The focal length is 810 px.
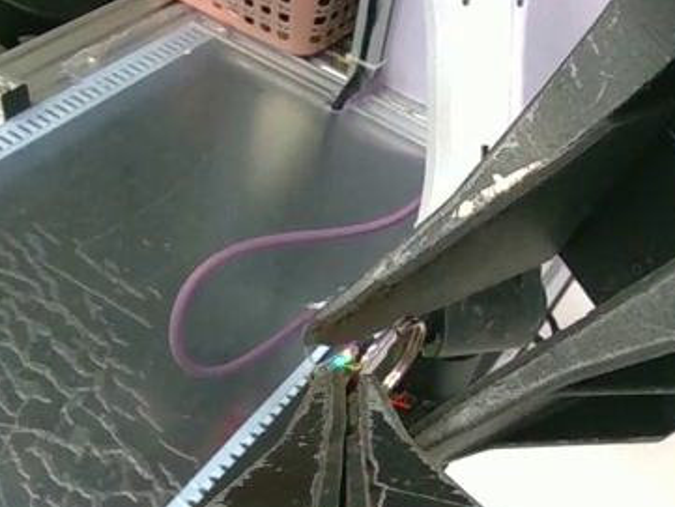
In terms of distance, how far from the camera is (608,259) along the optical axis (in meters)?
0.199

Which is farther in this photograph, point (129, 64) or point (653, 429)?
point (129, 64)

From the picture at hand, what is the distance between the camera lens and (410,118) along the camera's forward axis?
2.806 feet

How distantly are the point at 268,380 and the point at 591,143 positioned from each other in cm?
46.4

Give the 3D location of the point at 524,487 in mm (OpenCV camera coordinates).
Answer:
(134, 167, 565)

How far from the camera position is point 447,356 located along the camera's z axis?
1.789 feet

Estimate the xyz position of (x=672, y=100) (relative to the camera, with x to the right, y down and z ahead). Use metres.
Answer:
(0.069, -0.032, 0.167)

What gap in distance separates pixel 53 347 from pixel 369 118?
40.8cm

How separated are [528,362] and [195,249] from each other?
548 mm

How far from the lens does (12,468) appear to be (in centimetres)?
52.0

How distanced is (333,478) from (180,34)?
86.9cm

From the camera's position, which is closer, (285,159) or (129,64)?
(285,159)

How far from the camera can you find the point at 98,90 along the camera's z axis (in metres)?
0.813

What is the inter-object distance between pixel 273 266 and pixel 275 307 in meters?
0.046

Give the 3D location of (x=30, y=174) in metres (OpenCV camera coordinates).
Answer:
(-0.268, -0.068, 0.716)

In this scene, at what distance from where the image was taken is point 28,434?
53.8 cm

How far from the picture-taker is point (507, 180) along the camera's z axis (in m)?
0.161

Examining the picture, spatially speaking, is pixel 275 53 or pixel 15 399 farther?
pixel 275 53

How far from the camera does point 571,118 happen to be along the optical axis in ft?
0.521

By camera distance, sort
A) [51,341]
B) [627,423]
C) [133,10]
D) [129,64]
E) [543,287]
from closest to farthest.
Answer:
[627,423], [543,287], [51,341], [129,64], [133,10]

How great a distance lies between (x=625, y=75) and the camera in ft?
0.508

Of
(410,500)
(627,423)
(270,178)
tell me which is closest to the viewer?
(410,500)

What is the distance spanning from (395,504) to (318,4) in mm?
809
